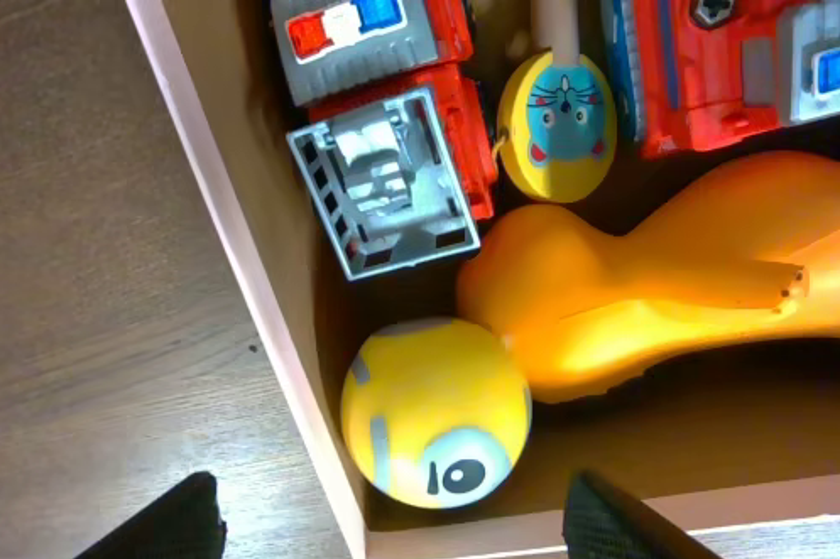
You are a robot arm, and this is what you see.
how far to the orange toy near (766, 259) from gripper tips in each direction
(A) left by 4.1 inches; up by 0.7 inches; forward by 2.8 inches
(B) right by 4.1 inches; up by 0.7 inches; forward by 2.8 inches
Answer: (B) right by 4.1 inches; up by 0.7 inches; forward by 2.8 inches
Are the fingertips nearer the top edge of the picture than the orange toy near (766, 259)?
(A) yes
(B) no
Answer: (B) no
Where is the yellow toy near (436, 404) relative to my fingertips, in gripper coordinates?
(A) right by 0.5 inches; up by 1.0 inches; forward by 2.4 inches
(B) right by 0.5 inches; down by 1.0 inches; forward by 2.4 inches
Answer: (B) right by 0.5 inches; down by 1.0 inches; forward by 2.4 inches
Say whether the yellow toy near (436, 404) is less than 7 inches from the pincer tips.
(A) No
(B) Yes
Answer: (B) Yes
